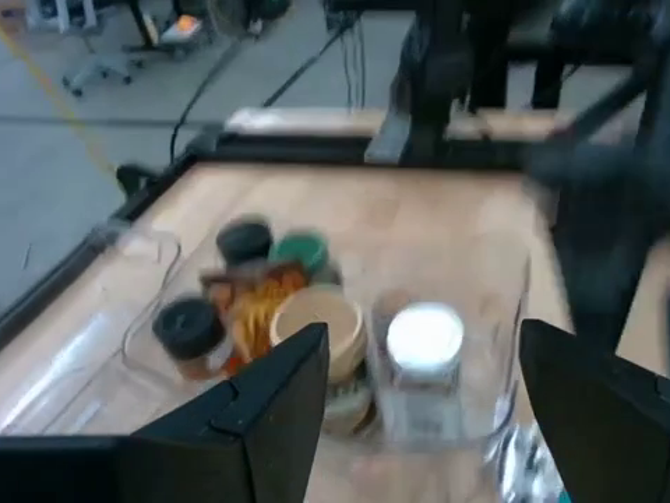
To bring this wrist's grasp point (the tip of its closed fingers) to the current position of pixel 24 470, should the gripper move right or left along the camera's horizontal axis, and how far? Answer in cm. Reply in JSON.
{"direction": "left", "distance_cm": 4.5}

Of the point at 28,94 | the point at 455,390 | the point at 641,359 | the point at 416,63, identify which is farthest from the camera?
the point at 28,94

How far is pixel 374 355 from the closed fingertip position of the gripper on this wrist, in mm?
195

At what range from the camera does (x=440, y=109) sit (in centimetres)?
55.9

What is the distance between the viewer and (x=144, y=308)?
0.494 metres

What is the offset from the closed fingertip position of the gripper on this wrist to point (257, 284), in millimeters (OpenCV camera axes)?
(-75, 3, 220)

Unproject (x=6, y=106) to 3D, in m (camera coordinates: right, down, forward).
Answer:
(-2.484, -1.097, 3.679)

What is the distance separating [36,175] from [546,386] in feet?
10.695

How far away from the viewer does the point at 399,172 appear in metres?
0.599

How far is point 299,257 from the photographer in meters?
0.336

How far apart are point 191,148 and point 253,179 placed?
13.6 cm

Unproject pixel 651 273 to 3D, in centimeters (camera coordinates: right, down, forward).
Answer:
(30.0, 2.0, 39.8)

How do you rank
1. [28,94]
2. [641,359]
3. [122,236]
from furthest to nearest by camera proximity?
1. [28,94]
2. [122,236]
3. [641,359]

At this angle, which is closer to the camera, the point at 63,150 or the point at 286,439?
the point at 286,439

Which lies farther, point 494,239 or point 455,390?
point 494,239

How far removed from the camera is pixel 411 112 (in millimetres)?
571

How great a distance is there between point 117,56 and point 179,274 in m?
4.120

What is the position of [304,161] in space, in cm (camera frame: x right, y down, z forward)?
(-4.1, -12.7, 64.7)

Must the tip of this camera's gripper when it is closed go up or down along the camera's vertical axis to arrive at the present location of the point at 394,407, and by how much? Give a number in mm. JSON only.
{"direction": "down", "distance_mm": 76}

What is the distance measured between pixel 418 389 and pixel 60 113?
3867mm

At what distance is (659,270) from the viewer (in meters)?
0.399

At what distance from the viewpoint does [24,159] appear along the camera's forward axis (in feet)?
9.792

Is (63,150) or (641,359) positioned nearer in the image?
(641,359)

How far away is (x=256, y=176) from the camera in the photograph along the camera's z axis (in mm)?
658

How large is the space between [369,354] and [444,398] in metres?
0.055

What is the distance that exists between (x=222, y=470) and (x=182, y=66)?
4.220 meters

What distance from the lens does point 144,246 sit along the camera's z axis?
0.580 m
